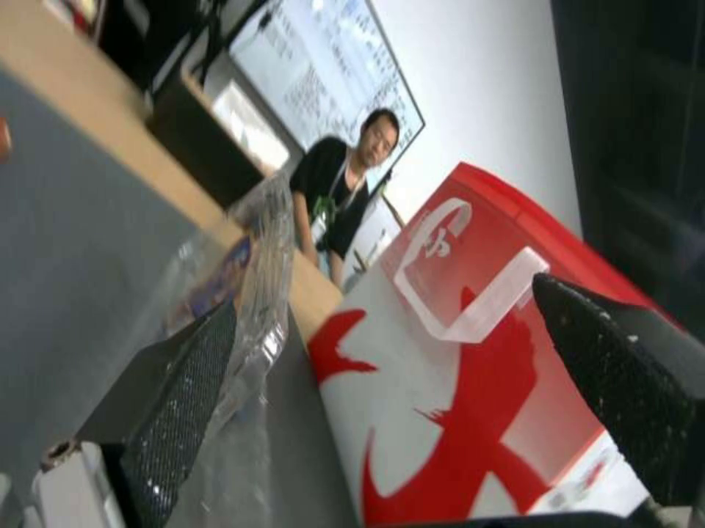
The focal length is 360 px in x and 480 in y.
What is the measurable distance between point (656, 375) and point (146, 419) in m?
0.102

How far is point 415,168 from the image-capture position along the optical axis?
326.2 centimetres

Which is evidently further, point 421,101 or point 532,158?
point 532,158

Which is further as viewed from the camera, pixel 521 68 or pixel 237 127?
pixel 521 68

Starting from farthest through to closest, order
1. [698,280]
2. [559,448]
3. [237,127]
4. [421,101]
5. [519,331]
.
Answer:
[698,280] > [421,101] > [237,127] > [519,331] > [559,448]

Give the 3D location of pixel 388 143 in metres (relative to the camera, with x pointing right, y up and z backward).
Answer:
(0.206, 0.548, -2.008)

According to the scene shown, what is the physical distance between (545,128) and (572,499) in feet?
13.037

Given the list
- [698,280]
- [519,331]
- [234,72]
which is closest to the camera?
[519,331]

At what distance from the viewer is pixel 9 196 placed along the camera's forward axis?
231 millimetres

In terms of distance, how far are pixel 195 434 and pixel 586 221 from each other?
5128 millimetres

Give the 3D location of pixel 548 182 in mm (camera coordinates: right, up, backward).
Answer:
(2165, 751, -3892)

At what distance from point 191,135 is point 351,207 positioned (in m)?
1.642

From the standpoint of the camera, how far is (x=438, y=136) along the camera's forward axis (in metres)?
3.203

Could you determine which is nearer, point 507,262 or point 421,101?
point 507,262

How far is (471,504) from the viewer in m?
0.285

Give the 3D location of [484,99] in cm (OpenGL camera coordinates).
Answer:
(121.2, 119.1, -322.8)

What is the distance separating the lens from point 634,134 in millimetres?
3682

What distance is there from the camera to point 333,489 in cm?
34.3

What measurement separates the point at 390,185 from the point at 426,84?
702 mm

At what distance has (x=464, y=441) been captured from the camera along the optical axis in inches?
12.00

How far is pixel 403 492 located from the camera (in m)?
0.321

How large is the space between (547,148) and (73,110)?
4.172 m

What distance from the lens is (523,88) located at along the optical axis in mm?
3333
